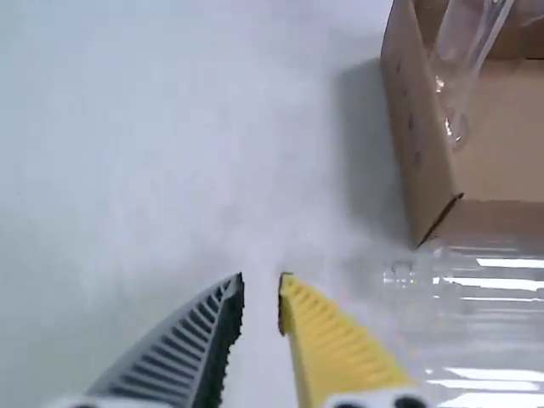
The point at x=120, y=157 — depth? Use a full sentence. -> The z-distance from the camera to the point at x=120, y=157 is 22.9 cm.
Of the point at x=178, y=35 and the point at x=117, y=325, which sits deeper in the scene? Use a full sentence. -> Of the point at x=178, y=35 and the point at x=117, y=325, the one farther from the camera is the point at x=178, y=35.
Looking at this photo, what's the depth of the point at x=299, y=65? Use a full sentence. -> The point at x=299, y=65 appears at a camera distance of 27.3 cm.
distance from camera to the point at x=293, y=90? Use a full sentence. -> In this image, the depth of the point at x=293, y=90 is roughly 25.9 cm.
what's the real distance the point at x=178, y=35 to the point at x=117, y=325
Use a full sentence. -> In the real scene, the point at x=178, y=35 and the point at x=117, y=325 are separated by 21.7 cm, point to point.
what depth is the point at x=501, y=48 at
Use a full sentence. -> The point at x=501, y=48 appears at a camera distance of 26.3 cm.
